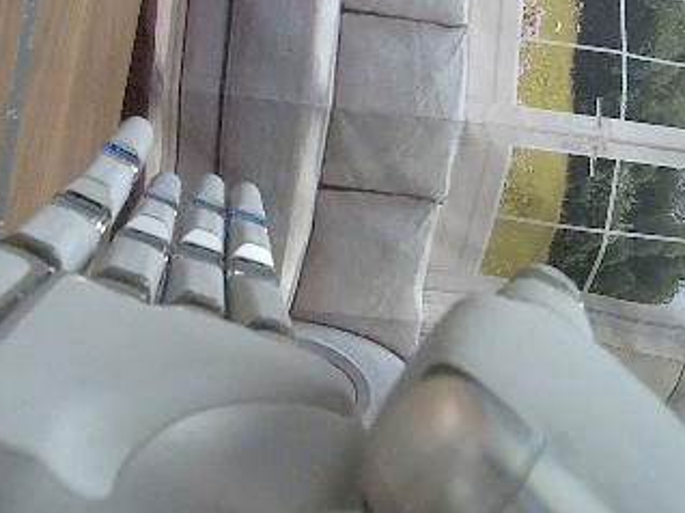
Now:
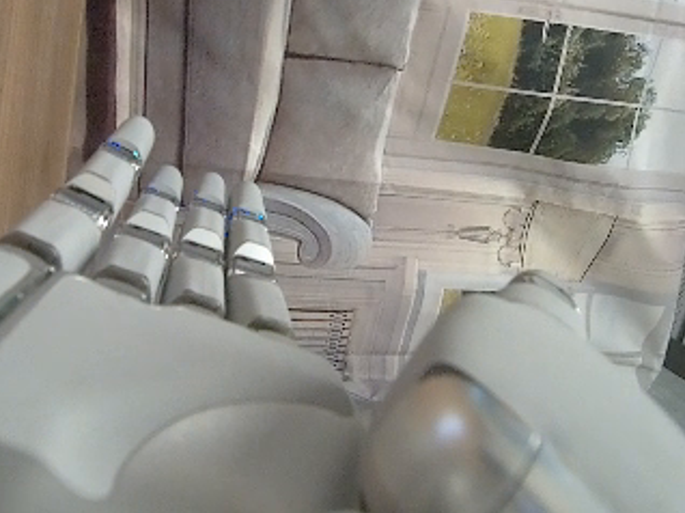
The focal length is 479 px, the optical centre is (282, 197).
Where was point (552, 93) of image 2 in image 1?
[604, 229]
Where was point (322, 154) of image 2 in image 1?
[357, 289]
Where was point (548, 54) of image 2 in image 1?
[597, 189]
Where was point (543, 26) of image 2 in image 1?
[590, 161]
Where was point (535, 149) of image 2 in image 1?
[589, 287]
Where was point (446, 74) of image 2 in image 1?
[490, 208]
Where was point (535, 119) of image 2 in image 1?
[587, 255]
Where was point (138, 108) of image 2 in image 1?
hidden
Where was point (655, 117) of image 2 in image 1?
out of view
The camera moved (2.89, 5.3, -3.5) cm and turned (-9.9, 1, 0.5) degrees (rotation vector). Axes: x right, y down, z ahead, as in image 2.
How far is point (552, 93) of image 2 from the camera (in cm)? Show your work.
Same point in image 1: (604, 229)
Lens distortion: small, but non-square pixels can throw off triangulation
Depth by eye ≈ 60.0 cm
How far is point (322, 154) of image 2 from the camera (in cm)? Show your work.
Same point in image 1: (357, 289)
Lens distortion: small, but non-square pixels can throw off triangulation
Depth by eye ≈ 62.9 cm
